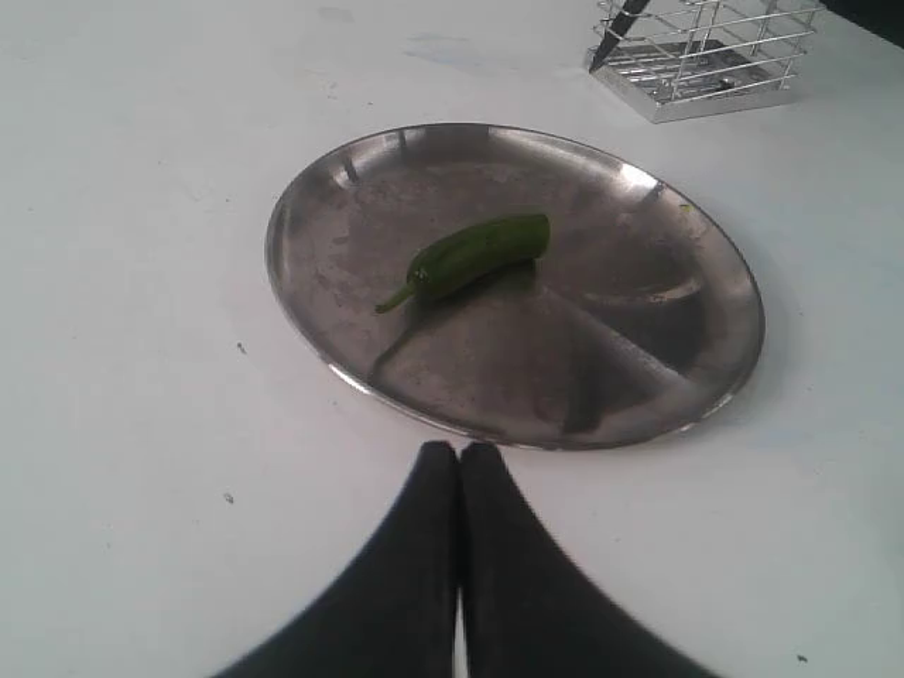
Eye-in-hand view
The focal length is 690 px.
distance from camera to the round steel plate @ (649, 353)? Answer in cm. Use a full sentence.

The estimated depth of the round steel plate @ (649, 353) from the camera is 33.3cm.

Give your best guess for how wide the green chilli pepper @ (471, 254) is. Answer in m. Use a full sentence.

The green chilli pepper @ (471, 254) is approximately 0.027m in width.

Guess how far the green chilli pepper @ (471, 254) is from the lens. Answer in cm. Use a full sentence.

The green chilli pepper @ (471, 254) appears at a camera distance of 34.0cm.

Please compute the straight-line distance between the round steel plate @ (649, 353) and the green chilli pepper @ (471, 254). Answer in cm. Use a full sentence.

The round steel plate @ (649, 353) and the green chilli pepper @ (471, 254) are 9.8cm apart.

